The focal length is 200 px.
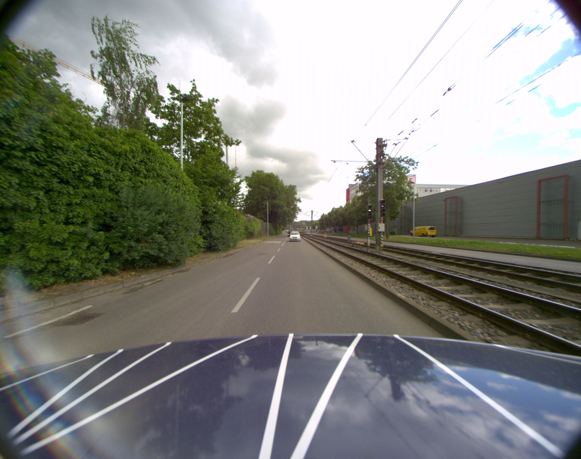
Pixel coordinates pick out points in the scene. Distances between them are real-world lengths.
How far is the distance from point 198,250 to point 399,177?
35.3 m

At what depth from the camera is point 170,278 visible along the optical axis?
7694 mm

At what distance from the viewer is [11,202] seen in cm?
410

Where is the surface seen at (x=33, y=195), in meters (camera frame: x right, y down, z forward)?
(-5.61, -0.80, 4.44)

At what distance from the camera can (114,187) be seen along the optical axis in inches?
239

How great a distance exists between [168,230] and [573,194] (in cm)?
4013

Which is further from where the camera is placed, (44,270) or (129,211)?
(129,211)

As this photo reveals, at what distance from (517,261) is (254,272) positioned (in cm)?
1472

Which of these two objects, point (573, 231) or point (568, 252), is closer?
point (568, 252)

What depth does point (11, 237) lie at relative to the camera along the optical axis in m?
4.42

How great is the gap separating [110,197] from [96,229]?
3.31ft

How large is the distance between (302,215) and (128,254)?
53.9m

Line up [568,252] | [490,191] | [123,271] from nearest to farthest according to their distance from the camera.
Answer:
[123,271] → [568,252] → [490,191]

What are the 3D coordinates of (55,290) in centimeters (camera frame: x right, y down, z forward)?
(-564, 140, 487)

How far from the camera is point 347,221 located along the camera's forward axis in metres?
79.3

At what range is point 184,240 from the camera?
343 inches

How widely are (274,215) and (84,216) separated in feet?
175

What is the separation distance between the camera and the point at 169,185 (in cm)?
814

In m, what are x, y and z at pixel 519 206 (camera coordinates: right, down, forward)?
(31.87, -3.58, 28.59)

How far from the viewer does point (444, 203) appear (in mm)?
41908

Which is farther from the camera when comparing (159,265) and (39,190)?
(159,265)

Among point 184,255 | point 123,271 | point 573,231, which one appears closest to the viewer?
point 123,271

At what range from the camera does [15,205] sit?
416 centimetres
